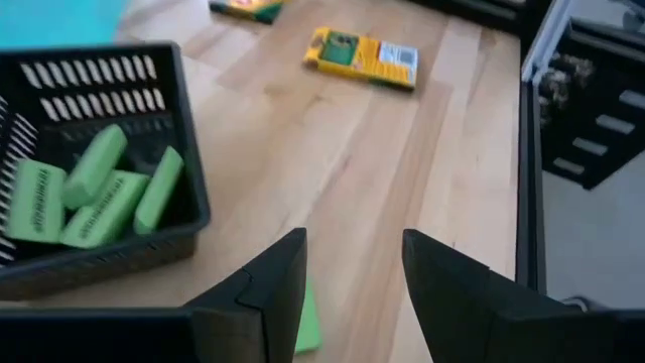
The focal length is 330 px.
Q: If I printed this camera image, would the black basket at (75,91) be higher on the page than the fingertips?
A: Yes.
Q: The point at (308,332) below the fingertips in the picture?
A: Yes.
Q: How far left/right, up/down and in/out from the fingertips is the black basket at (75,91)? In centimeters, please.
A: Left by 18.1 centimetres, up by 4.0 centimetres, forward by 13.1 centimetres.
